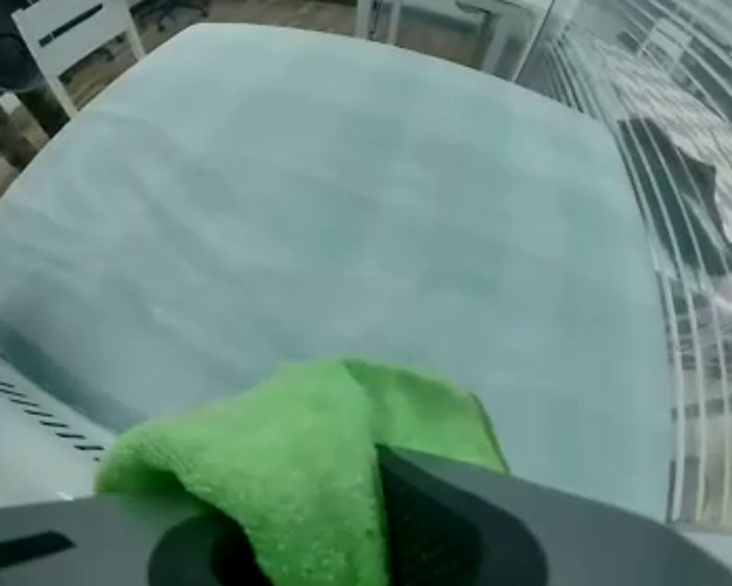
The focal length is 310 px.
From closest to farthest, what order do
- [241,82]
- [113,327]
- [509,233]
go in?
1. [113,327]
2. [509,233]
3. [241,82]

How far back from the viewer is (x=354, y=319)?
0.627 ft

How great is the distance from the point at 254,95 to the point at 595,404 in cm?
39.4

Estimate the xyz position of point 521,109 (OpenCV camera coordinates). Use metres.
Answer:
(0.185, -0.215, 0.324)

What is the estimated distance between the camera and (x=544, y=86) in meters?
0.70

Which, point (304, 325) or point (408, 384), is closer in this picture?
point (408, 384)

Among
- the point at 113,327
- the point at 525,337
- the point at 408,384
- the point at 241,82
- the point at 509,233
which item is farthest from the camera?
the point at 241,82

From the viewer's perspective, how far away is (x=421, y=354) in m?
0.19

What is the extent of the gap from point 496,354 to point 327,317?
4.33 inches

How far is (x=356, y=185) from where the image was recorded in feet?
0.78

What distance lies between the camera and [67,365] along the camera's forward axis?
0.15m

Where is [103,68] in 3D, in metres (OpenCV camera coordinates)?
(-2.003, -1.737, 1.677)

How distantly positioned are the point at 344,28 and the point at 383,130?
268.5cm

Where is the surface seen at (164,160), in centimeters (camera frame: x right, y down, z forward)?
(-16.9, -11.2, 22.6)

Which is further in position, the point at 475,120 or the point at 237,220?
the point at 475,120

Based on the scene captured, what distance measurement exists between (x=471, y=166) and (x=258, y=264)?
201 millimetres

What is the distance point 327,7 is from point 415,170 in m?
3.26

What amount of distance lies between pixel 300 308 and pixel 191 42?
41.1cm

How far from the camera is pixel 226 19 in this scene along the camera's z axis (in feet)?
6.88

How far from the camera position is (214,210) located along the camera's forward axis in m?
0.21

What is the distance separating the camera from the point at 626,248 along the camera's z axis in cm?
25.4

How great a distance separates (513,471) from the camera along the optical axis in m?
0.16

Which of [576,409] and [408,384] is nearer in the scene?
[408,384]
